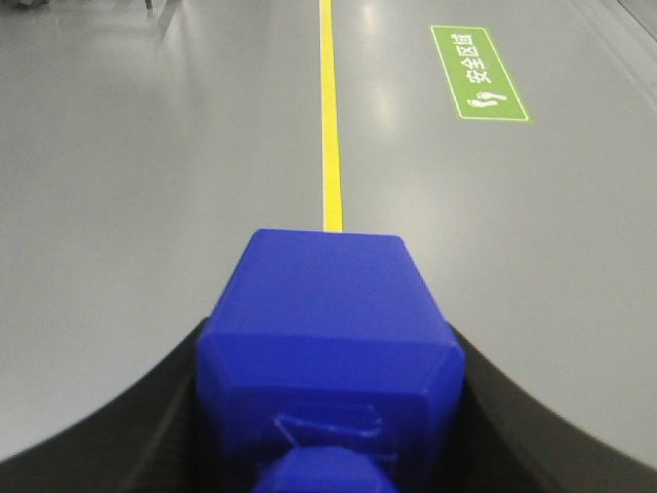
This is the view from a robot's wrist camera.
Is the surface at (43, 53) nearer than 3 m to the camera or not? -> yes
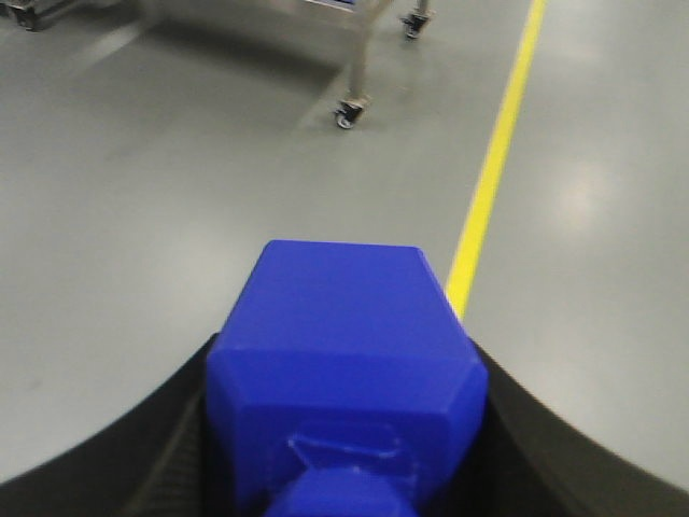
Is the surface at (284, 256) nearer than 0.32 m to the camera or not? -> yes
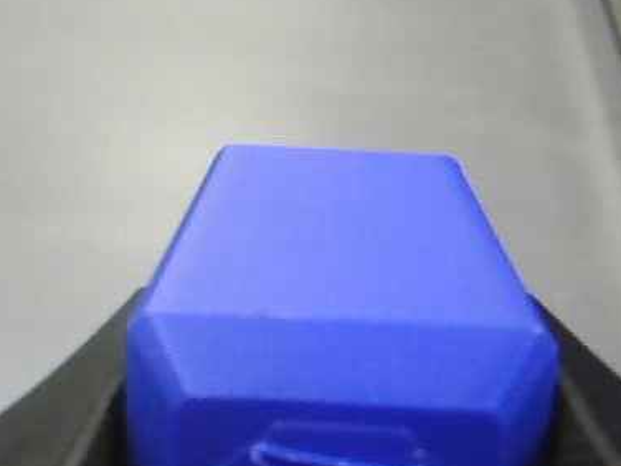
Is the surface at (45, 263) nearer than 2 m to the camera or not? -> yes
